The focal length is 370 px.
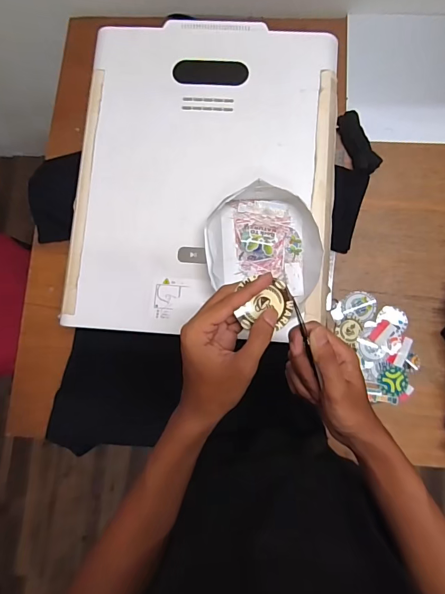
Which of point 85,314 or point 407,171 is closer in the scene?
point 85,314

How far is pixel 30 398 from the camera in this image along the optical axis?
749 millimetres

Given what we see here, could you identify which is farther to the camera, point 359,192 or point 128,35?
point 359,192

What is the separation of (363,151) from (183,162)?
1.193ft

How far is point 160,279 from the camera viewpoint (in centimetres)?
57.0

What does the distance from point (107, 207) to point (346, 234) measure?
0.442m

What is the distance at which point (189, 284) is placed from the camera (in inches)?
22.10

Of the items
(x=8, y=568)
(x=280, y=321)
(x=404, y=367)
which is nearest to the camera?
(x=280, y=321)

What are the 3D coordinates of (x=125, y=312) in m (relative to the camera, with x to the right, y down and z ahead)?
(-0.146, 0.021, 0.574)

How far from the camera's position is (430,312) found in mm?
683

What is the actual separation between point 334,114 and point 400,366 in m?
0.458

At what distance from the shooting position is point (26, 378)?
742 mm

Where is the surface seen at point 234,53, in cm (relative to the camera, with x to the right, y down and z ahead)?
(2.0, -39.7, 58.3)

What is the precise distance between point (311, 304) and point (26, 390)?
569 millimetres

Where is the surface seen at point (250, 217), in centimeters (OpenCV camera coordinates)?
(4.2, -12.0, 55.3)

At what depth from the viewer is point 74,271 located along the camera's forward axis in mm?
585

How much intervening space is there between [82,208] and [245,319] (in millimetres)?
366

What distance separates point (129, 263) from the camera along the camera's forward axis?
1.897 feet

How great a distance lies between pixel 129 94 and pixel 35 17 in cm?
165.1

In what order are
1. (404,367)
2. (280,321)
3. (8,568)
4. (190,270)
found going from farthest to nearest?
1. (8,568)
2. (404,367)
3. (190,270)
4. (280,321)

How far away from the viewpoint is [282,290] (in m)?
0.362

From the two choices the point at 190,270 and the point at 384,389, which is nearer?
the point at 190,270

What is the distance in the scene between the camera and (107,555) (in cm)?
35.7
